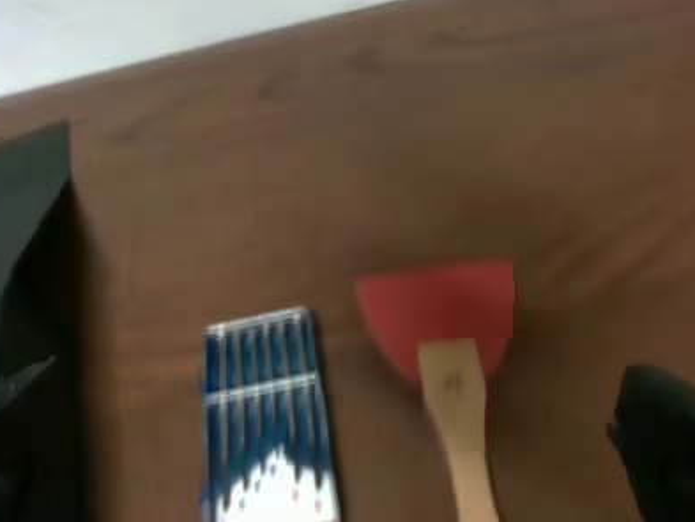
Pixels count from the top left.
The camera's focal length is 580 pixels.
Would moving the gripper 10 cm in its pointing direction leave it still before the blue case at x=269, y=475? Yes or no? Yes
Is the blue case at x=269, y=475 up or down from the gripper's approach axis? Down
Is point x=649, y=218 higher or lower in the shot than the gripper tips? Higher
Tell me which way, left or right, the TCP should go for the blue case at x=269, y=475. Left
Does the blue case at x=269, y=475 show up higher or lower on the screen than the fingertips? Lower
